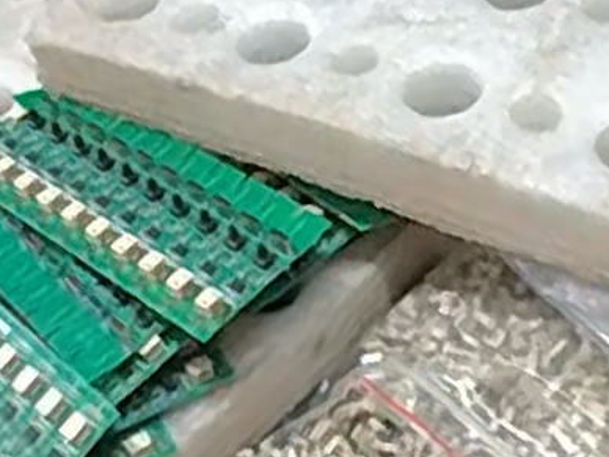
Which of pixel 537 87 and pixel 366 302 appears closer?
pixel 537 87

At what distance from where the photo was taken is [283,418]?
43.1 cm

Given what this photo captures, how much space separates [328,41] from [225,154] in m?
0.061

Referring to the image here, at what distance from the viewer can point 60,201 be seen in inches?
17.18

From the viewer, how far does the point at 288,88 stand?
0.411 meters

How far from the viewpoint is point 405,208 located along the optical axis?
1.335ft

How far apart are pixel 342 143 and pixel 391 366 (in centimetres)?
8.9

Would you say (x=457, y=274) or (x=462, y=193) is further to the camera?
(x=457, y=274)

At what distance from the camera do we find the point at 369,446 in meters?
0.424

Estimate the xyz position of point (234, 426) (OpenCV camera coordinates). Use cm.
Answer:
(-2.4, 6.9, 41.8)

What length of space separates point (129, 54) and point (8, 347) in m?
0.116

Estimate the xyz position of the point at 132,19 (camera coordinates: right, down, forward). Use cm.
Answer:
(-6.7, -8.2, 46.2)

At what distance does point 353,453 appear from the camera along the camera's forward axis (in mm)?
424

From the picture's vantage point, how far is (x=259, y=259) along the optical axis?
15.76 inches

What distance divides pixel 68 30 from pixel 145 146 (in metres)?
0.057

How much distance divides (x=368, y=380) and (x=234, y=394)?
0.050 meters

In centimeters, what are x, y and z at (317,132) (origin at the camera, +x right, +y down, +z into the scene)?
(0.5, -3.3, 40.3)

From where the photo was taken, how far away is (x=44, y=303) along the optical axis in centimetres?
42.1

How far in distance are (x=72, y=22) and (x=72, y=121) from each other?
1.55 inches

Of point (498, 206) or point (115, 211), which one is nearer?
point (498, 206)

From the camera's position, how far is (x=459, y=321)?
429 mm
